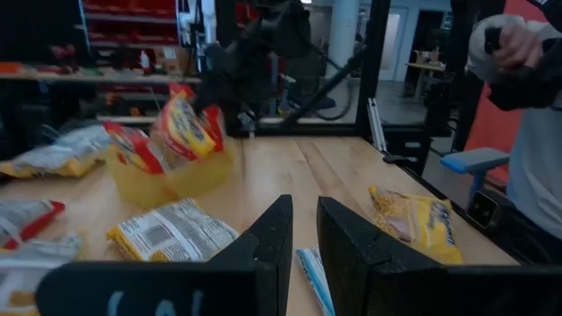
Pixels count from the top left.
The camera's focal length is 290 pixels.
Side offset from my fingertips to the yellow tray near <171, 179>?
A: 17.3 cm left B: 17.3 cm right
A
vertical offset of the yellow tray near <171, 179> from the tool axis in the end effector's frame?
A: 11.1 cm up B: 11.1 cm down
B
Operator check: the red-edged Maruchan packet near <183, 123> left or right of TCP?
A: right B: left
B
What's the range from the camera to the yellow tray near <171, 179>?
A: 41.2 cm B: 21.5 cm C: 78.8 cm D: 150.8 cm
A
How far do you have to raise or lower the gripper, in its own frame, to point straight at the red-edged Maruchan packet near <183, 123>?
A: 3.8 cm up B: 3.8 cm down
B
